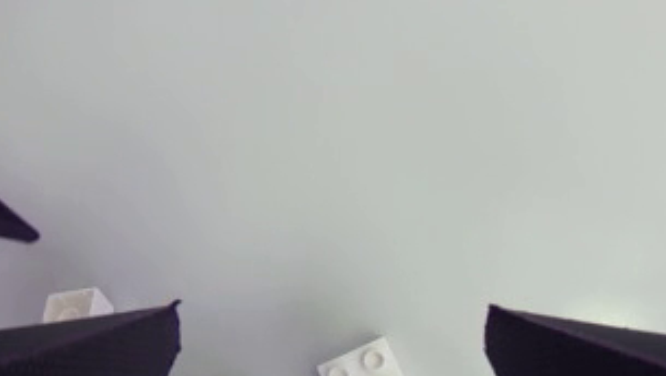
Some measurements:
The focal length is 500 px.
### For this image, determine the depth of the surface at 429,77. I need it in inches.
The camera is 10.0 in from the surface at 429,77.

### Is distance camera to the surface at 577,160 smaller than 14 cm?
no

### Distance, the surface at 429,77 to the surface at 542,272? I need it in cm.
The distance is about 11.4 cm.

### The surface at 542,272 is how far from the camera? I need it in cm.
21.6 cm or so.

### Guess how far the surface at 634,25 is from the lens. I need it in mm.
251 mm from the camera.

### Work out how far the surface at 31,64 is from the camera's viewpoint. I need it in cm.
It's 29.3 cm away.

